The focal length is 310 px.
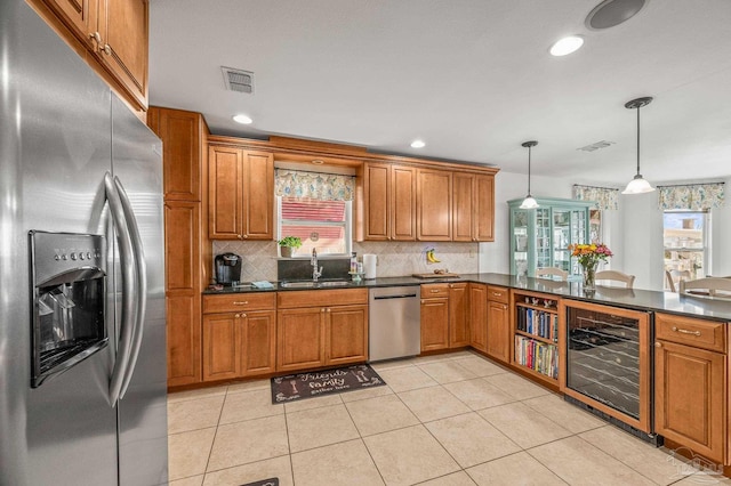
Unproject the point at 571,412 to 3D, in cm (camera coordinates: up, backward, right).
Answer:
(-140, -254, 171)

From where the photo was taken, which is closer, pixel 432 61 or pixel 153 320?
pixel 153 320

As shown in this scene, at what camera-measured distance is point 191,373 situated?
2.83 m

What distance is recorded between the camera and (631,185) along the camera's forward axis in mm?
2764

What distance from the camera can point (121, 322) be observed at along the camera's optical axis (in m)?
0.86

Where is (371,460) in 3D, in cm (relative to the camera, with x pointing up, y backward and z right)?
(-139, -196, 4)

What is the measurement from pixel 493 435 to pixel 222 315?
250 cm

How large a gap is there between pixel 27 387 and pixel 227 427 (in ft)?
7.07

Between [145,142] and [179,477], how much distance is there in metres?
1.92

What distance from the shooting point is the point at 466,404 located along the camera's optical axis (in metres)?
2.64

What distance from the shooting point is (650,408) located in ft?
6.93

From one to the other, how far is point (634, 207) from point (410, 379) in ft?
18.7

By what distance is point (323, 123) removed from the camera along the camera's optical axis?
10.2 feet

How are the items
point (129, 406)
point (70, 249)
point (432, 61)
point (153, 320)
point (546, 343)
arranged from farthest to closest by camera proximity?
1. point (546, 343)
2. point (432, 61)
3. point (153, 320)
4. point (129, 406)
5. point (70, 249)

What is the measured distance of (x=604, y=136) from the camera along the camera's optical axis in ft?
11.1

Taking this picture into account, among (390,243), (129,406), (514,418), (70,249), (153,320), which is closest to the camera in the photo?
(70,249)

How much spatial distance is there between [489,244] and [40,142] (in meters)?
4.98

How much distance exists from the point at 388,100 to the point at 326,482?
109 inches

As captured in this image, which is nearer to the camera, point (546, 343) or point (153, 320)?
point (153, 320)

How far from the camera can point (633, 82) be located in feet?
7.45

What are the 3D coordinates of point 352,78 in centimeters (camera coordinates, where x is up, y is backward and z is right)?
(122, -226, -10)

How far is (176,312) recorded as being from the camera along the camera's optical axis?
2.76 m

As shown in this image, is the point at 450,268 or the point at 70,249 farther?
the point at 450,268
